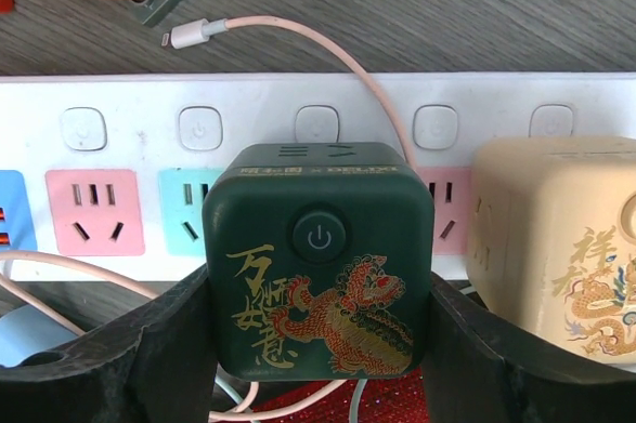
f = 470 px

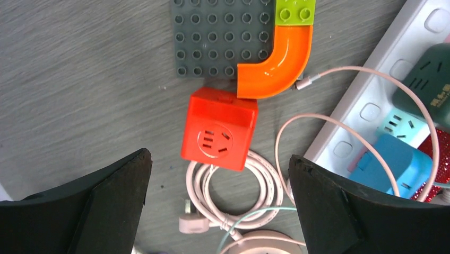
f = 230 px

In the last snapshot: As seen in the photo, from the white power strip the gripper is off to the left.
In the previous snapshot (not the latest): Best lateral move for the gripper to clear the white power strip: right.
